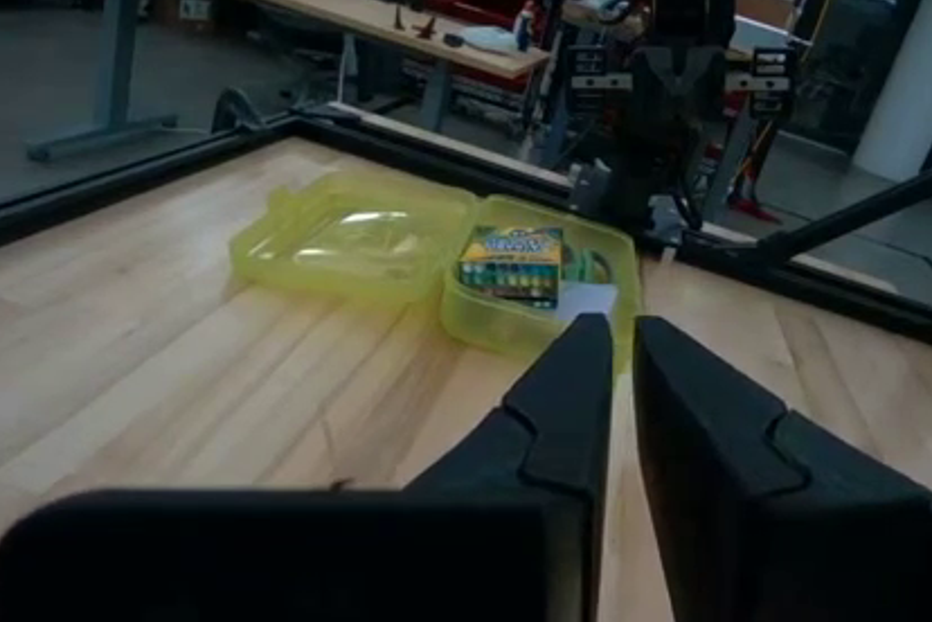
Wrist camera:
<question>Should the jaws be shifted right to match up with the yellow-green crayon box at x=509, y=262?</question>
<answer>No</answer>
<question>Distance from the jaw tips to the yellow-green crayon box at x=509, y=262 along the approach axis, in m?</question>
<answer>0.402m</answer>
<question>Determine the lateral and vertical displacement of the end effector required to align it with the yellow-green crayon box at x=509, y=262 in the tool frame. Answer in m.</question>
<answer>0.052m left / 0.153m down</answer>
